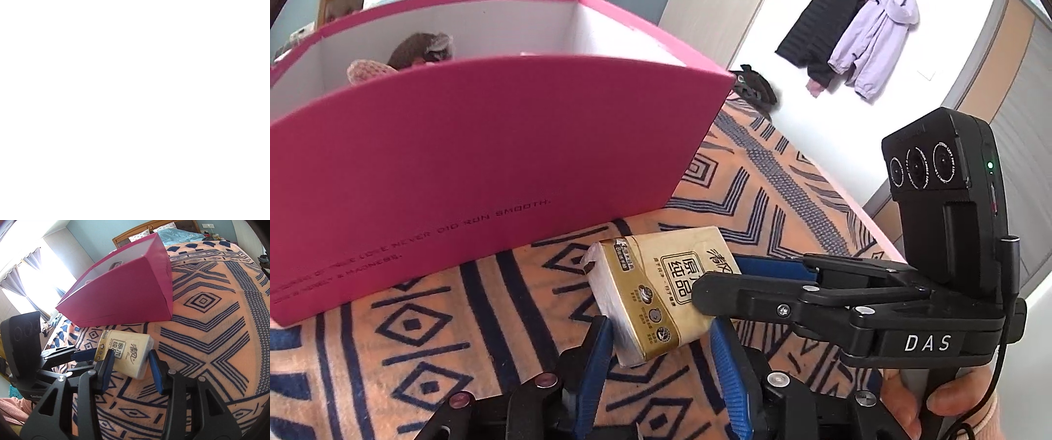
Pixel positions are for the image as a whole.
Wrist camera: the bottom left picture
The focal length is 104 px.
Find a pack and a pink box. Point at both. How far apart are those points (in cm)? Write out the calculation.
Pack: at (125, 350), depth ≈ 12.2 cm
Pink box: at (126, 296), depth ≈ 13.8 cm
Offset in the image plane ≈ 7.0 cm
Depth offset = 13.8 − 12.2 = 1.6 cm
Distance = √(offset in the image plane² + depth offset²) = √(7.0² + 1.6²) = 7.2 cm
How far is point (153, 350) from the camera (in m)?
0.113
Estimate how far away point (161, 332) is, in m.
0.154
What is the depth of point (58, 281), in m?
1.898
